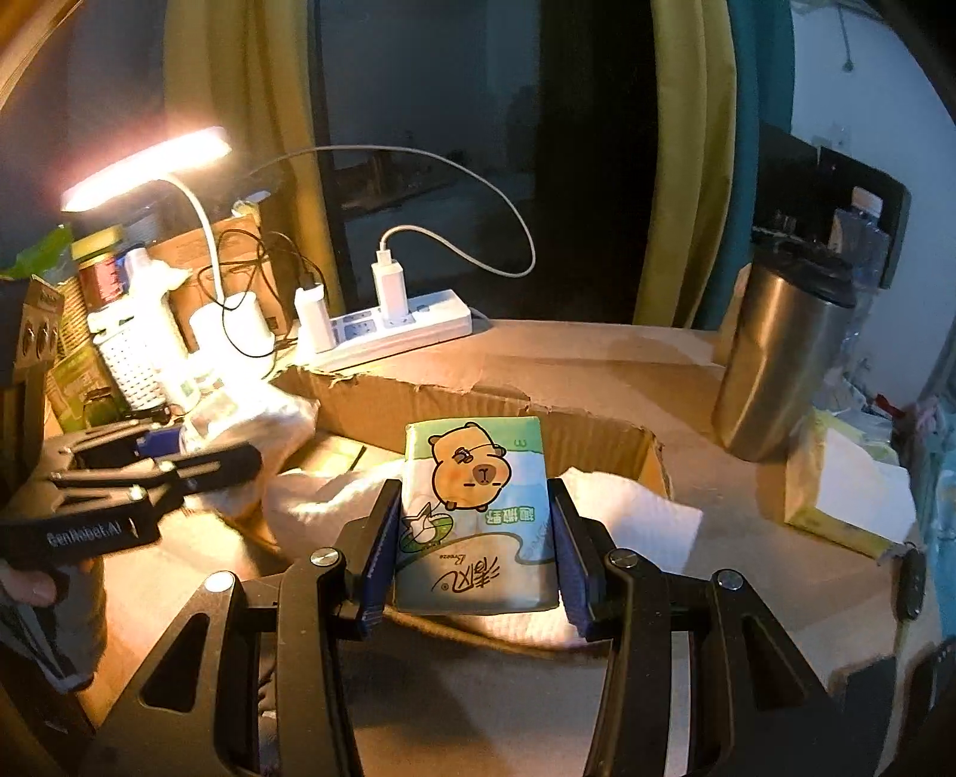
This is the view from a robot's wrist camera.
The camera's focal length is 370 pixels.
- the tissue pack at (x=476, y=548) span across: 4 centimeters
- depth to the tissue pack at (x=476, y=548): 9 centimeters
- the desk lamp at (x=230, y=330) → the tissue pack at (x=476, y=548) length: 38 centimeters
